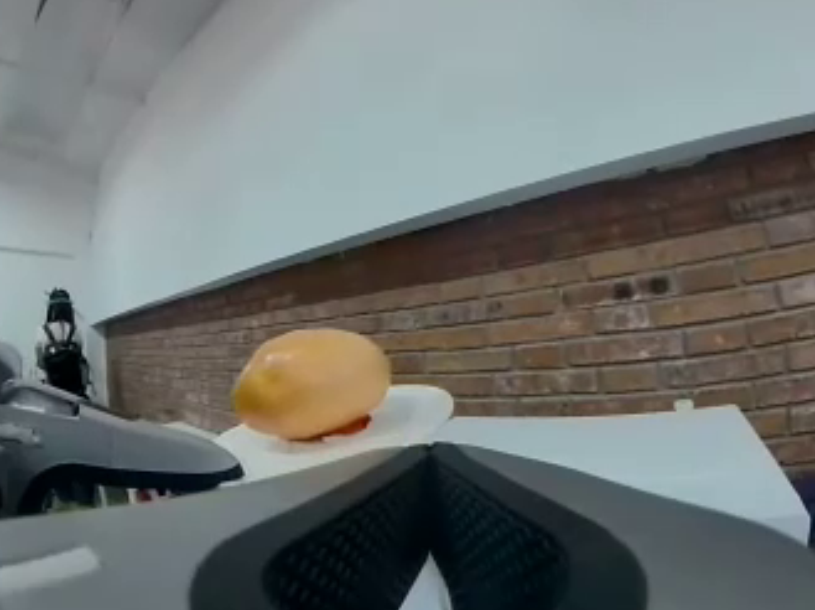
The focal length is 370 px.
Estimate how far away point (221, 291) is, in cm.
158.9
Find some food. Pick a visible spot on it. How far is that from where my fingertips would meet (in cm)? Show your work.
Where the fingertips would meet: pixel (413, 441), depth ~ 10.7 cm
Food: pixel (315, 383), depth ~ 19.1 cm
Forward = object depth - fingertip depth = 19.1 - 10.7 = 8.4 cm
Right of the fingertips ~ -5.8 cm
Down from the fingertips ~ 1.0 cm
Total distance = sqrt(forward**2 + right**2 + down**2) = sqrt(8.4**2 + (-5.8)**2 + 1.0**2) = 10.3 cm
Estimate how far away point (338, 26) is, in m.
1.079
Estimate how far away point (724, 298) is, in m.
0.610
